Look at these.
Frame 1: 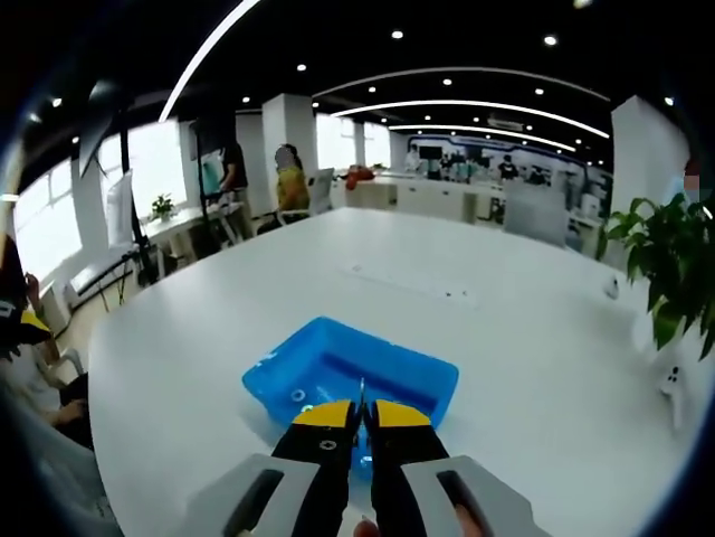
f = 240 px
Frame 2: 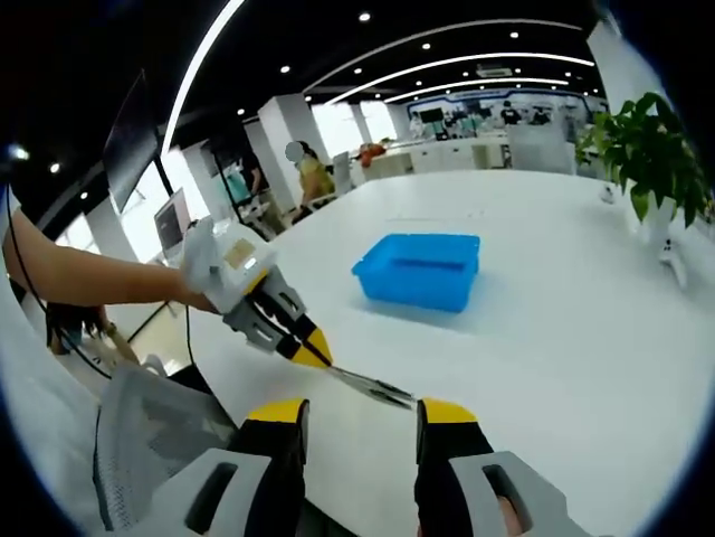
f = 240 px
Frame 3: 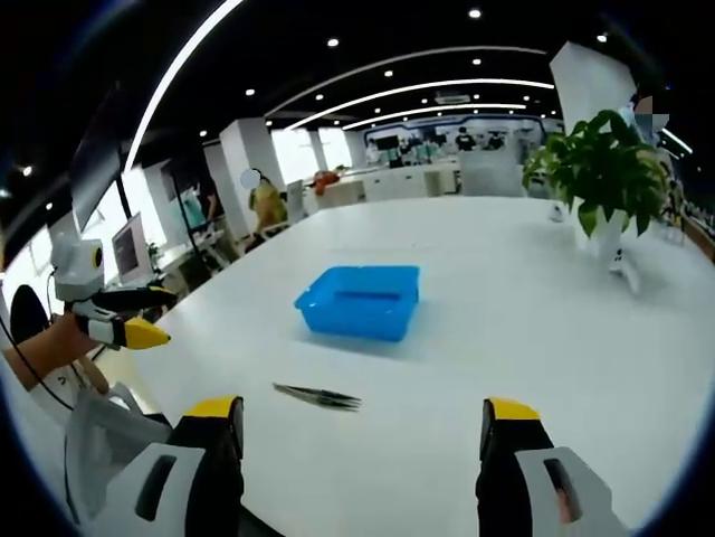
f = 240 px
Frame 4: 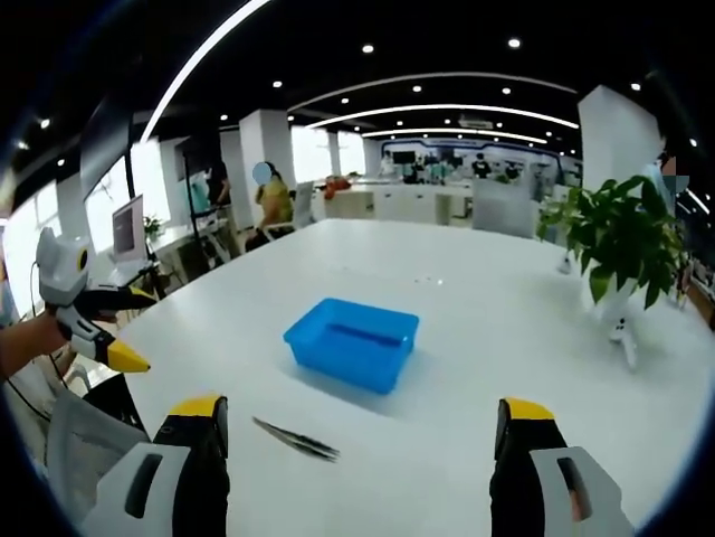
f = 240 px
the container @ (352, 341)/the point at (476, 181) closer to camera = the container @ (352, 341)
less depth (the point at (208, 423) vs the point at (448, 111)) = the point at (208, 423)
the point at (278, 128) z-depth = 339.7 cm
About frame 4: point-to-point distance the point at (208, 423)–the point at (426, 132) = 638.2 cm
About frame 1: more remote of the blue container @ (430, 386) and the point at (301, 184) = the point at (301, 184)
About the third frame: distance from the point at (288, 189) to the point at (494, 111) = 523.8 cm
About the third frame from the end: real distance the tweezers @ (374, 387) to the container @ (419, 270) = 21.0 cm
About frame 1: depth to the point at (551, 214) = 103.8 cm
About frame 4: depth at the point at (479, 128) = 407.8 cm
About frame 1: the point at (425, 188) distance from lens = 234.9 cm
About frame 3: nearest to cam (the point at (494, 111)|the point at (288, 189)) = the point at (288, 189)
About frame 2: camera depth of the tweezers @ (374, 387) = 23.4 cm
